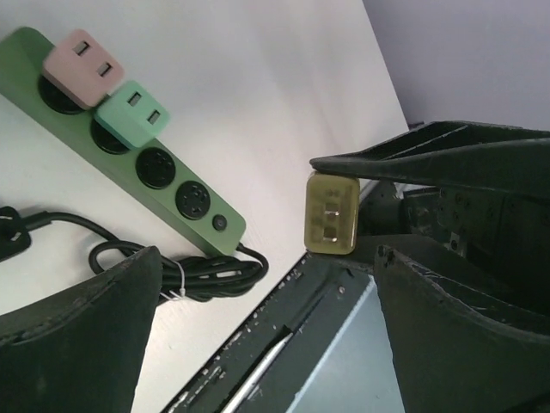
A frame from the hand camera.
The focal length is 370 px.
Q1. A person stands opposite the camera, facing it. Is 'reach right from the green power strip' the right advice for getting the pink adapter @ (82,67)? Format: JSON
A1. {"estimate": "yes"}

Q2. Would shifting the gripper to the right, as the camera sees it, shrink its sideways misalignment with the mint adapter @ (131,114)? Format: JSON
A2. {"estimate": "no"}

Q3. Taking max over x of the image's centre point and the green power strip, which would be picked, the object or the centre? Format: JSON
A3. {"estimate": "the centre"}

Q4. Which direction, right or left, do you sweep the mint adapter @ (131,114) to get it farther from the gripper, as the camera sees it? Format: JSON
A4. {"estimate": "left"}

Q5. Judged from the camera's view, is the sentence 'the pink adapter @ (82,67) is not on the gripper's right' false or true? Format: JSON
A5. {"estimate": "true"}

